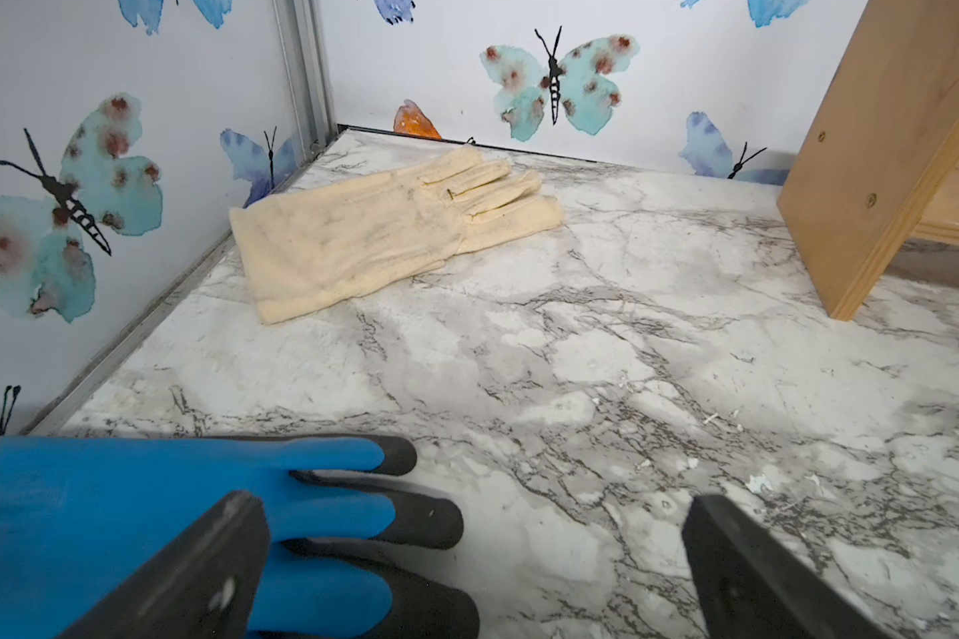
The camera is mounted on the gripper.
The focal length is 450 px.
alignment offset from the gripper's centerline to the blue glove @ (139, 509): Left by 0.126 m / down by 0.067 m.
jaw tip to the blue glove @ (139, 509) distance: 0.151 m.
